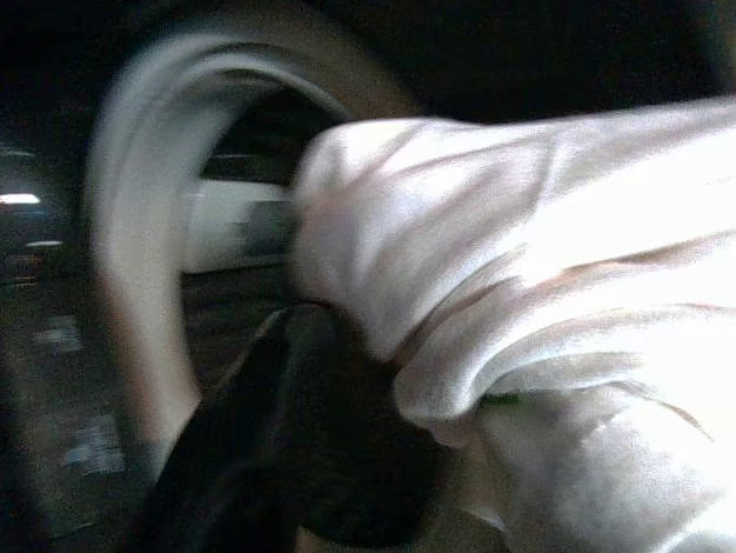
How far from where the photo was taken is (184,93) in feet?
1.20

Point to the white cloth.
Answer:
(556, 292)

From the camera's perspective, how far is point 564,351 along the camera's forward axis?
0.07 meters

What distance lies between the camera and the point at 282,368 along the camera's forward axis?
72 mm

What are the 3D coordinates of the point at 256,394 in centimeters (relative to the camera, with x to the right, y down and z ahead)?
(-1.6, 1.7, 6.8)

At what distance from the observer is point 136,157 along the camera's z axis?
1.230 ft

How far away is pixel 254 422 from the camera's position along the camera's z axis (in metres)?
0.06

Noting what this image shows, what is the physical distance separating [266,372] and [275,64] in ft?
1.03

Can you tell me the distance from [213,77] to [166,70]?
3.2 centimetres

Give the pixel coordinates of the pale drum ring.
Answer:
(144,231)

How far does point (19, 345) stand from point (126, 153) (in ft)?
0.53

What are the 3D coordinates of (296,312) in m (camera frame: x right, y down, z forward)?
(-0.013, 0.007, 0.088)

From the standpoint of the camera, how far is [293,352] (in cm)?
7.6

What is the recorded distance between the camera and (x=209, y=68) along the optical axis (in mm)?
343

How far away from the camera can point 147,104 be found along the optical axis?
1.114 ft
